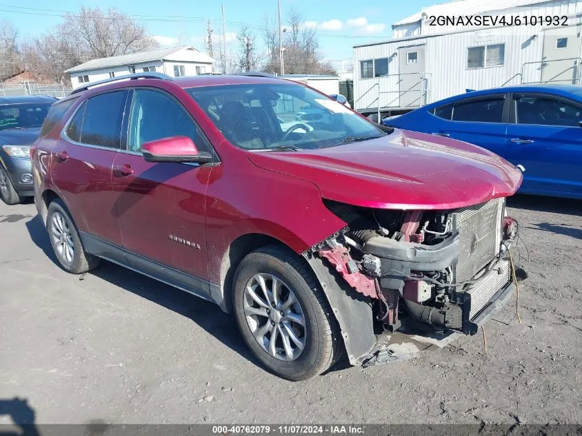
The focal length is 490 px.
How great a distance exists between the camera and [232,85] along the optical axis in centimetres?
393

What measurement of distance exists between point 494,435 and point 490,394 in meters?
0.36

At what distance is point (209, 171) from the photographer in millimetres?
3221

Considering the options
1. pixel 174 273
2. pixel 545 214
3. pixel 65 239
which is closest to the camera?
pixel 174 273

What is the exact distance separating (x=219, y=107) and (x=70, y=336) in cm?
217

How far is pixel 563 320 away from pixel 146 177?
327 cm

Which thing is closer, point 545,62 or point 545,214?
point 545,214

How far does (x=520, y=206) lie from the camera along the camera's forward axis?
6592mm

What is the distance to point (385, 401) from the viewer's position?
9.40 feet

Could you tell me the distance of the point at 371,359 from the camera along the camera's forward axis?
2847 millimetres

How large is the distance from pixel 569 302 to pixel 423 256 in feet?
6.67

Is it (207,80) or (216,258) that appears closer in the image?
(216,258)

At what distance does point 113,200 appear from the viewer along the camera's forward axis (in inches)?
159

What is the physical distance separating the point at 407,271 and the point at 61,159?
364 centimetres

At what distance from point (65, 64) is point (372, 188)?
224ft

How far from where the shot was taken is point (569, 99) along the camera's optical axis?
6052 mm

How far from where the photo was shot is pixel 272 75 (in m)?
4.77

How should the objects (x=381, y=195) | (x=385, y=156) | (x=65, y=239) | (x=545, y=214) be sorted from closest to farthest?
(x=381, y=195), (x=385, y=156), (x=65, y=239), (x=545, y=214)

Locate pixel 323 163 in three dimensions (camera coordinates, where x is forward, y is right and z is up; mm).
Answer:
(2904, 195, 325)

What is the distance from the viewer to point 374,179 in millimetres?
2662

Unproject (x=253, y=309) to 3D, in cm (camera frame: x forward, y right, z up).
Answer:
(319, -25, -60)

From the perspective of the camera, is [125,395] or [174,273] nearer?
[125,395]

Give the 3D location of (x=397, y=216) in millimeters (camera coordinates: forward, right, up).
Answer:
(2769, 606, 8)
